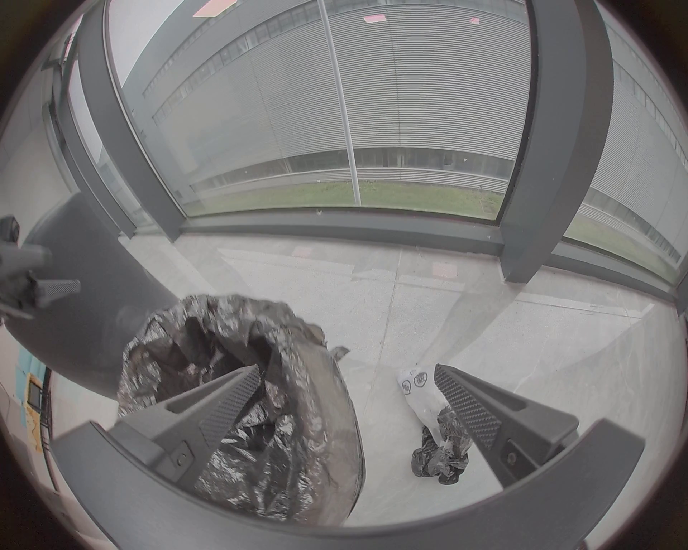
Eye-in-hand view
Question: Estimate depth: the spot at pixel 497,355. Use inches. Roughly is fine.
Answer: 11 in

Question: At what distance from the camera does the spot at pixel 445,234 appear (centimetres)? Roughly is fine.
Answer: 41 cm

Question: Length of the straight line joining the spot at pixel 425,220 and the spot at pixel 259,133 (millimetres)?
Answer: 519 mm

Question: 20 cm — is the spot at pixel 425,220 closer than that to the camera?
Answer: nope

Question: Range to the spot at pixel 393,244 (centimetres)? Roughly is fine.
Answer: 48 cm

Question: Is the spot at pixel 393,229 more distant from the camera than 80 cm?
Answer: nope

